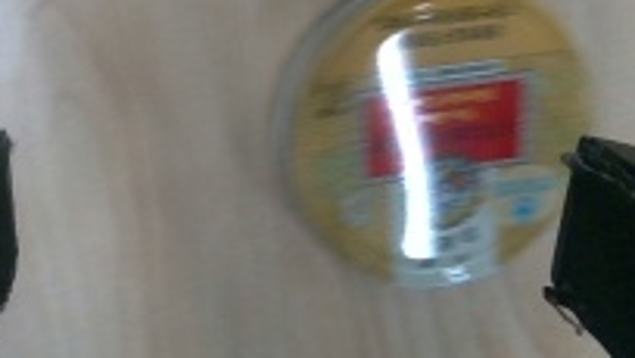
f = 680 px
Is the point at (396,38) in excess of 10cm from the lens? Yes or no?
Yes

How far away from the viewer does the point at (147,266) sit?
About 16.7cm from the camera.

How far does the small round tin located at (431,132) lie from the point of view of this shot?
Looks like 15.1cm.

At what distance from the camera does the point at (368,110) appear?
Depth: 14.5cm.

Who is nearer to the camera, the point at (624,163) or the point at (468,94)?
The closer one is the point at (624,163).

